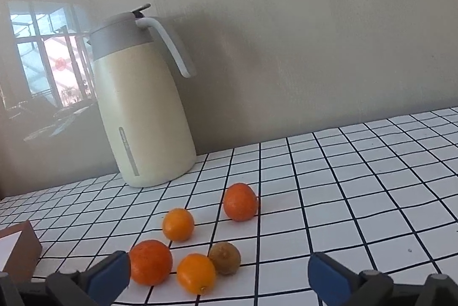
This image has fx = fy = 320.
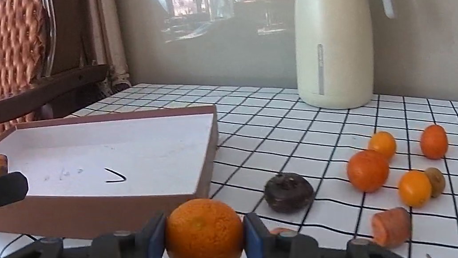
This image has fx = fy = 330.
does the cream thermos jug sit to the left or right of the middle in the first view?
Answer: left
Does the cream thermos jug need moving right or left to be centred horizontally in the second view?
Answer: left
